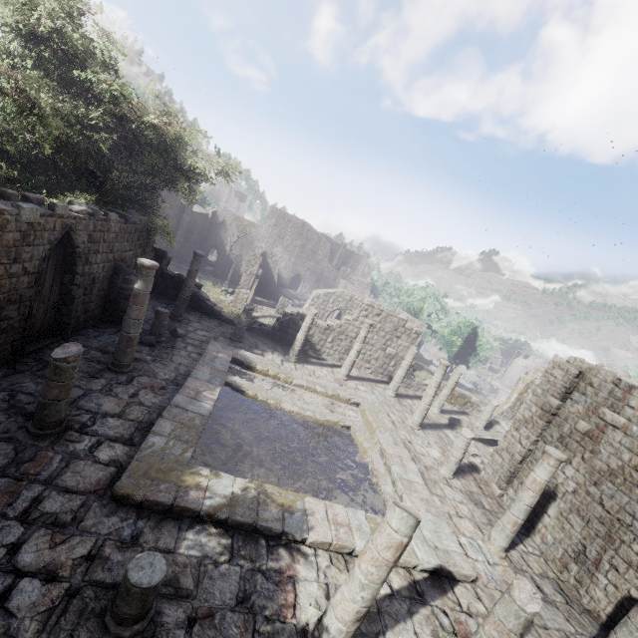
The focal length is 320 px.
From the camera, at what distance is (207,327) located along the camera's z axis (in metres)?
18.6

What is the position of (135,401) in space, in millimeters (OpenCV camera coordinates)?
(-5712, 2554, 9906)

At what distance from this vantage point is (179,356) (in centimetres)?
1388

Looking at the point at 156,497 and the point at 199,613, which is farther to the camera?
the point at 156,497

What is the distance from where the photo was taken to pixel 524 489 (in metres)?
10.2

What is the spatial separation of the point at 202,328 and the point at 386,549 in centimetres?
1549

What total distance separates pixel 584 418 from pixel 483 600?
7785mm

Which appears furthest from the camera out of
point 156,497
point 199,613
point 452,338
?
point 452,338

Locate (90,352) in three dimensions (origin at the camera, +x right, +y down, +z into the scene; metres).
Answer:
(-8.16, 1.19, 11.38)

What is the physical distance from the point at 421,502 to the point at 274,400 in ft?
23.1

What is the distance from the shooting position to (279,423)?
41.8 ft

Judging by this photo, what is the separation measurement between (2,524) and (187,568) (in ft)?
10.9

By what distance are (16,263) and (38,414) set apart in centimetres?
389

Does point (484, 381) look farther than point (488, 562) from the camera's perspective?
Yes

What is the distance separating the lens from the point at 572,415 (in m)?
12.6

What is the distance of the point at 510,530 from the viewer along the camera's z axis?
33.7 feet

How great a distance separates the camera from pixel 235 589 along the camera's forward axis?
618 centimetres

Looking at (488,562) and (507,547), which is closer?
(488,562)

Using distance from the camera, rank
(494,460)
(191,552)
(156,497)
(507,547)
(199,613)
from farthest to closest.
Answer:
(494,460) → (507,547) → (156,497) → (191,552) → (199,613)

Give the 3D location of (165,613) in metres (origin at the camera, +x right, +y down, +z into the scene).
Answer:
(-2.60, 5.00, 5.41)

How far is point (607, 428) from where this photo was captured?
11.4m

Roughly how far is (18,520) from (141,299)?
630 centimetres

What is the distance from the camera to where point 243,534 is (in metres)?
7.34
